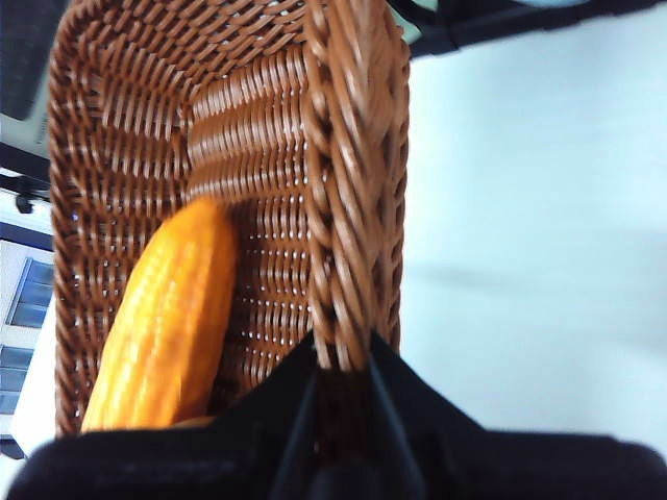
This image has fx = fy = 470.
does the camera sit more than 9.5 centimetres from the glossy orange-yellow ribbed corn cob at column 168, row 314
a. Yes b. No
a
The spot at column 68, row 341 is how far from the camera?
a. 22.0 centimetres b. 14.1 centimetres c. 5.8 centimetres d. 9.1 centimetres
a
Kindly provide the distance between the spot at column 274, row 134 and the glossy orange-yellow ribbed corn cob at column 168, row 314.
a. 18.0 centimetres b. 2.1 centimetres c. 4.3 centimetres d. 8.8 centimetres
d
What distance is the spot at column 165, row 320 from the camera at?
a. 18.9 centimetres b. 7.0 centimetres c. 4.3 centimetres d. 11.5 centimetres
a
